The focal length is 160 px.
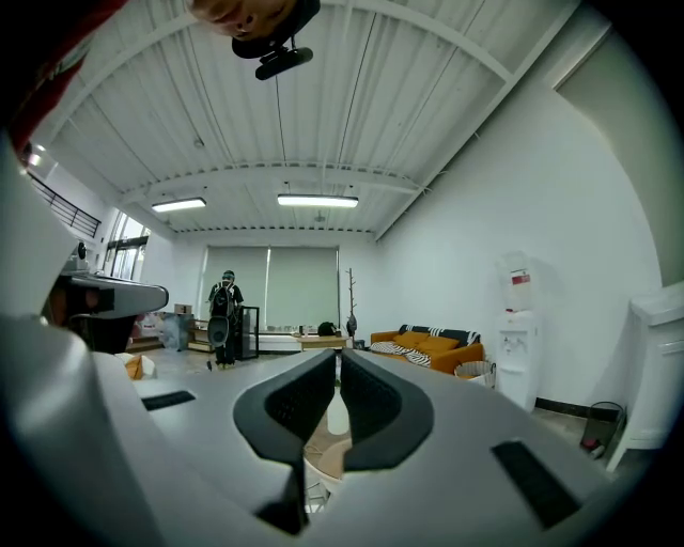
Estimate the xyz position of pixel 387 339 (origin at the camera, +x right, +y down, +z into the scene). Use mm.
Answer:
(836, 1208, 2679)

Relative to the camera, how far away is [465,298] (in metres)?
1.569

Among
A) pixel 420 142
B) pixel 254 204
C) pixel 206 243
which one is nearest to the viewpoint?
pixel 420 142

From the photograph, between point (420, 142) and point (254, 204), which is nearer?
point (420, 142)

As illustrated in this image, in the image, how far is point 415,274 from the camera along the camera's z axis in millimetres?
2576

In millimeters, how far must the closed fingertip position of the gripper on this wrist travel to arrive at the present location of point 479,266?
1970

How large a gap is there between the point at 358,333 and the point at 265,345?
2088 millimetres

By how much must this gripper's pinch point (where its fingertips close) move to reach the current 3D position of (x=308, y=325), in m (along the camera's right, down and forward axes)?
(-0.739, 1.210, 3.512)

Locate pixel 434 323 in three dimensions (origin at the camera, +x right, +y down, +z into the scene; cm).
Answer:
(134.6, 74.3, 205.9)

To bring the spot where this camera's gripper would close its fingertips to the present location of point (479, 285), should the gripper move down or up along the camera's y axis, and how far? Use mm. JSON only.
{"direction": "down", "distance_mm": 101}

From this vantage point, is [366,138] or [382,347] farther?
[382,347]

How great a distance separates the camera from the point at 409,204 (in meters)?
2.509

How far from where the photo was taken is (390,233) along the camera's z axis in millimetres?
3457

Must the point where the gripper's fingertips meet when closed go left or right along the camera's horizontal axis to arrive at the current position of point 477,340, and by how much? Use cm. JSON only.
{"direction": "right", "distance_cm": 144.1}

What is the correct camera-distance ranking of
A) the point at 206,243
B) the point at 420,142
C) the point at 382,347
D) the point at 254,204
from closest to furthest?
the point at 420,142, the point at 382,347, the point at 254,204, the point at 206,243

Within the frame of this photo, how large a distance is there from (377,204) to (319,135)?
172.3 centimetres

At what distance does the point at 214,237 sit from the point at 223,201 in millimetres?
1563

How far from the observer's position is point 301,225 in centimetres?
369.1

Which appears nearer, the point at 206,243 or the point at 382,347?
the point at 382,347

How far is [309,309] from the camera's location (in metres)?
3.697

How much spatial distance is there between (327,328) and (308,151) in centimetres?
327.0

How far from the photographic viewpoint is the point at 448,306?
1.831 m

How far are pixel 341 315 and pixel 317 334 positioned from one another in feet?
2.280

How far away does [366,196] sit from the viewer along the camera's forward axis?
8.863 ft

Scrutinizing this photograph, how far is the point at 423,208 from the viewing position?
2.323 meters

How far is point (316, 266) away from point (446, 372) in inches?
131.10

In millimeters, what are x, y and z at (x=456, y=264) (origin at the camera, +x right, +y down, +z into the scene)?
(1422, -84, 1719)
